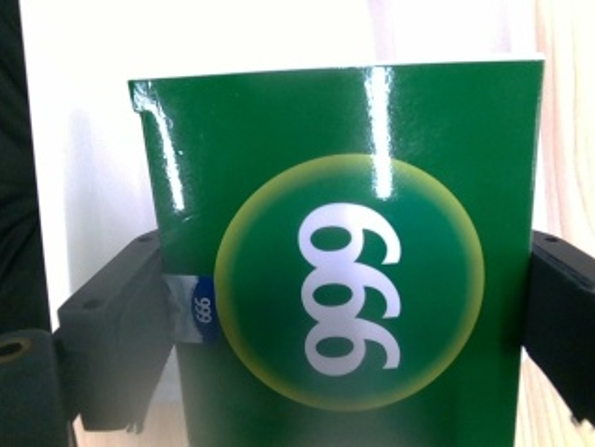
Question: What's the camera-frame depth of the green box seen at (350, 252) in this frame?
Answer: 78 millimeters.

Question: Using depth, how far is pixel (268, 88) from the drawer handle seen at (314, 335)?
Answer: I can't tell, because I don't see any drawer handle.

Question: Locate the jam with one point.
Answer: No jam in view, so I can't say.

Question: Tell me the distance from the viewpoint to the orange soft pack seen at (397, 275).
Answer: This photo doesn't show any orange soft pack.

